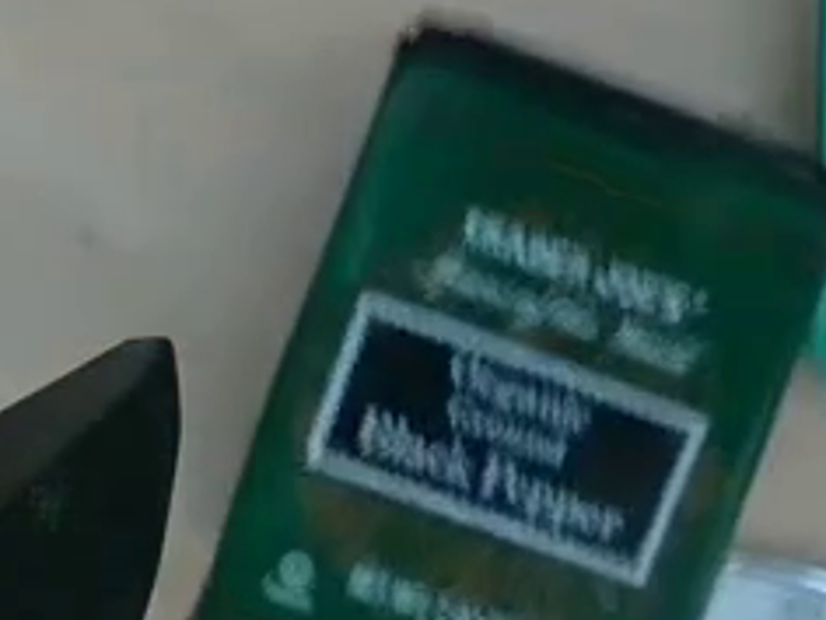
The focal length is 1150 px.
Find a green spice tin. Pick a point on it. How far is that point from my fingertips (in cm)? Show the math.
Where the fingertips would meet: pixel (542, 401), depth ≈ 10.9 cm
Green spice tin: pixel (582, 243), depth ≈ 13.3 cm
Forward = object depth - fingertip depth = 13.3 - 10.9 = 2.4 cm
Right of the fingertips ≈ 0.7 cm
Down from the fingertips ≈ -1.4 cm
Distance = sqrt(forward^2 + right^2 + down^2) = sqrt(2.4^2 + 0.7^2 + (-1.4)^2) = 2.9 cm
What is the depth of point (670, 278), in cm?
13.3
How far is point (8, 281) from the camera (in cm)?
16.7
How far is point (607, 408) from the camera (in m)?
0.135
